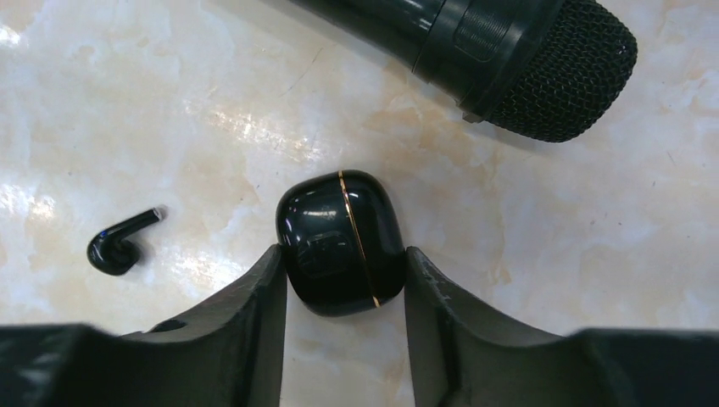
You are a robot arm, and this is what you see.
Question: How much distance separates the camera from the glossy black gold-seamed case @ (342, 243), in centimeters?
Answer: 12.8 centimeters or so.

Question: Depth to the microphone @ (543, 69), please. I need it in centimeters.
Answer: Its depth is about 10.2 centimeters.

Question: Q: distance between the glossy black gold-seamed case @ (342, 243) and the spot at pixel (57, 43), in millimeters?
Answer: Roughly 143 millimeters.

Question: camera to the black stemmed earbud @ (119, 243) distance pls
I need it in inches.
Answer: That's 5.8 inches.

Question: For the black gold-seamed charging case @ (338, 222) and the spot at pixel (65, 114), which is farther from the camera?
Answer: It would be the spot at pixel (65, 114).

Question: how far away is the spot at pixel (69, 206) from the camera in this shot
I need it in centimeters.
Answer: Approximately 15.3 centimeters.

